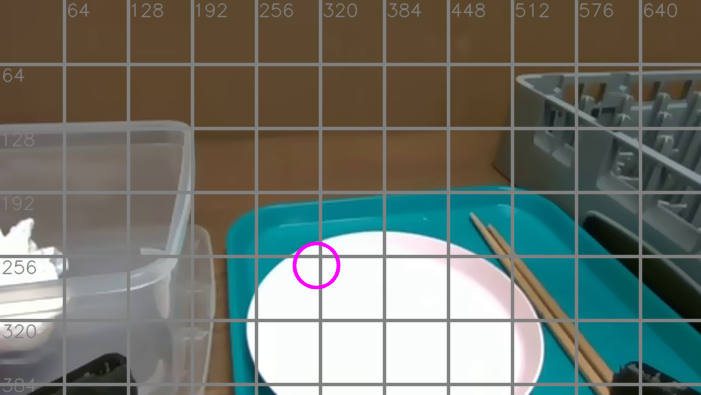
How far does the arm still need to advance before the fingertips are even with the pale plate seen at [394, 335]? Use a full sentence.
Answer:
Depth-wise, along the approach, the pale plate seen at [394, 335] lies in front of the fingers by 7.4 inches.
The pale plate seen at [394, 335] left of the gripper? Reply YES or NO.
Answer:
NO
